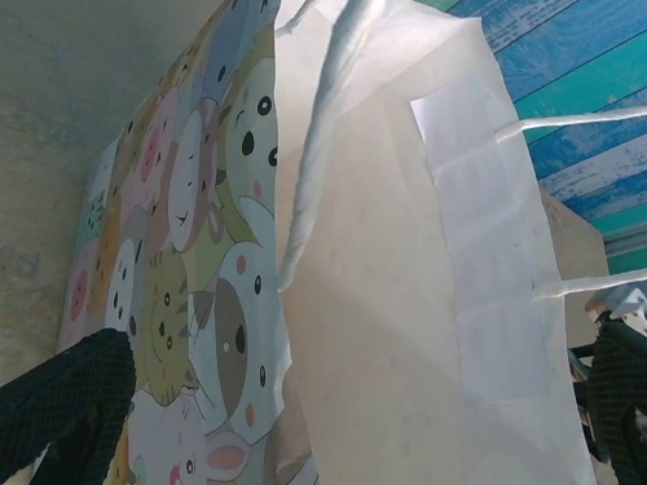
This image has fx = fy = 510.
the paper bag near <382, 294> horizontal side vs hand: right
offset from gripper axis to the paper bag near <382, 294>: right by 0.012 metres; down by 0.107 metres
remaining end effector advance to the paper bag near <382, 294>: 0.145 metres
